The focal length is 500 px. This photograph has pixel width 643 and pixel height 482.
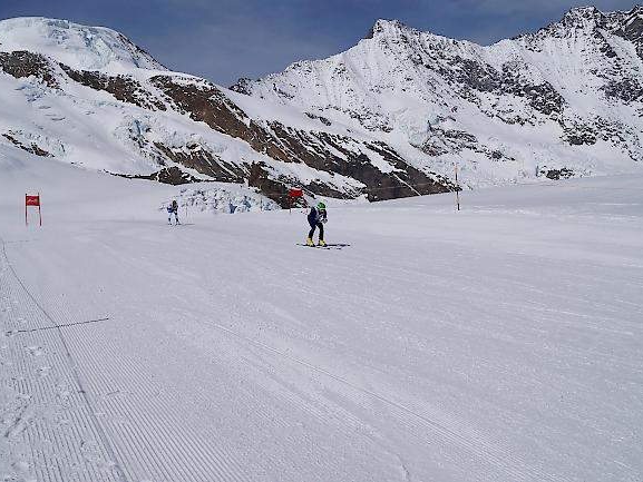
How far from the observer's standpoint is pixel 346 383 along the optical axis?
4.90m

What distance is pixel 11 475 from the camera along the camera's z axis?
333 centimetres

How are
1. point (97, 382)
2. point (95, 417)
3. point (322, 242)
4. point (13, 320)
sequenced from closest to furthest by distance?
1. point (95, 417)
2. point (97, 382)
3. point (13, 320)
4. point (322, 242)

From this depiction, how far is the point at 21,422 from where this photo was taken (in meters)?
4.00

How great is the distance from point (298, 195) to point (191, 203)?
1042 cm

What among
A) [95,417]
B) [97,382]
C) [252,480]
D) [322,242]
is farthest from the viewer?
[322,242]

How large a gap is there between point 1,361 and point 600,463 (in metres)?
5.74

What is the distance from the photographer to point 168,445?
379 cm

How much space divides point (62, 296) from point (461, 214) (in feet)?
53.7

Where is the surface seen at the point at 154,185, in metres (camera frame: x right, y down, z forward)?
(-18.08, -6.04, 53.94)

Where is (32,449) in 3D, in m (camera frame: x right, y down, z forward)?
(-2.11, 1.52, 3.64)

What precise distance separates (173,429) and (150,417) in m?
0.31

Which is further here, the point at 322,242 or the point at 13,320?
the point at 322,242

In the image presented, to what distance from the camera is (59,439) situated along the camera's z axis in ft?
12.4

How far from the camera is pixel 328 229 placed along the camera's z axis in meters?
24.1

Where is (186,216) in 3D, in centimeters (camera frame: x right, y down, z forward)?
(-1080, -197, 3999)

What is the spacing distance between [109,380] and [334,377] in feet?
7.40

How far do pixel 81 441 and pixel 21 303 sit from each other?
5.49m

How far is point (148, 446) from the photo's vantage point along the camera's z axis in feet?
12.4

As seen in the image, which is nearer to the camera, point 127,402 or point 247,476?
point 247,476

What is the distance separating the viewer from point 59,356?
5.65 meters

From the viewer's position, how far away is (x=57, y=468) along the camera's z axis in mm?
3435
